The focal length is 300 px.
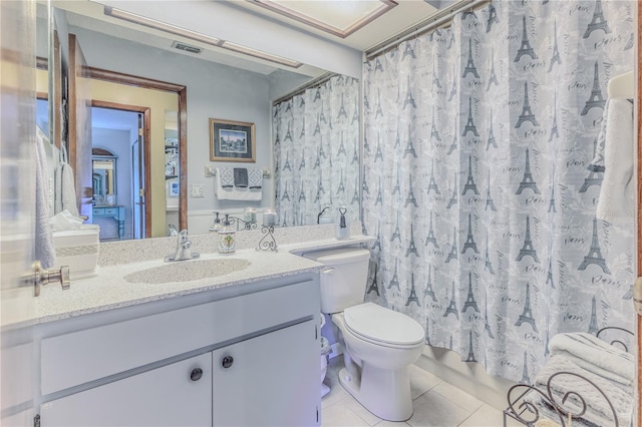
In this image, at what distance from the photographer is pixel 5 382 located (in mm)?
369

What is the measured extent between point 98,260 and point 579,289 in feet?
6.78

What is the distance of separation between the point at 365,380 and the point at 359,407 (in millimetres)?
154

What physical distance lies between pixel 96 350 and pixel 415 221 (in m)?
1.65

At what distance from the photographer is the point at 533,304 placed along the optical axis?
1.41 metres

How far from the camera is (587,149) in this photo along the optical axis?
1247 millimetres

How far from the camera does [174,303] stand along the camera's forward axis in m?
0.97

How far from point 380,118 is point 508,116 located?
0.81m

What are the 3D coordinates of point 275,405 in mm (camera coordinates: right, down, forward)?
(-181, 763, 1176)

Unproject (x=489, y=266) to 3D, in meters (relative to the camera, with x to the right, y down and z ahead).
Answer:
(0.88, 0.27, 1.54)

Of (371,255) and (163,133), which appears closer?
(163,133)

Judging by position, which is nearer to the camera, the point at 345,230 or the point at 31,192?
the point at 31,192

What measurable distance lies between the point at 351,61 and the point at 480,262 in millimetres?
1581

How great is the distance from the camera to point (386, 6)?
1.64 m

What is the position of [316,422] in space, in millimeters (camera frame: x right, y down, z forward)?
(-20, 921, 1303)

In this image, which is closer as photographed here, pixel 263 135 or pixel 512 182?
pixel 512 182

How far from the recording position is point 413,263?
1901 millimetres

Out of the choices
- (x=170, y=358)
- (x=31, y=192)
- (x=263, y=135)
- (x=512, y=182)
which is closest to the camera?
(x=31, y=192)

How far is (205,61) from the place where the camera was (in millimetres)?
1606

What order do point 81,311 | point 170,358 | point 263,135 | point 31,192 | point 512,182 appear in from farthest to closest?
point 263,135
point 512,182
point 170,358
point 81,311
point 31,192

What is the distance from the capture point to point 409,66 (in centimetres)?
185

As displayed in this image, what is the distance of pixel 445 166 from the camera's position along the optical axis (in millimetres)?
1726

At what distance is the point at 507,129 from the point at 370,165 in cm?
89
